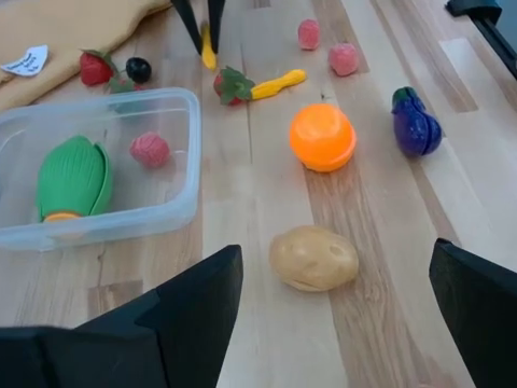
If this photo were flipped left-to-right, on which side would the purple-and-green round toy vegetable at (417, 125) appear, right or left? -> left
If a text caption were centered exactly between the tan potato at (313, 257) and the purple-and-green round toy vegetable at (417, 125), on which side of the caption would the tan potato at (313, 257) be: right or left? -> left
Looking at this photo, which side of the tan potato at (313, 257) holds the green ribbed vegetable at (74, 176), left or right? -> left
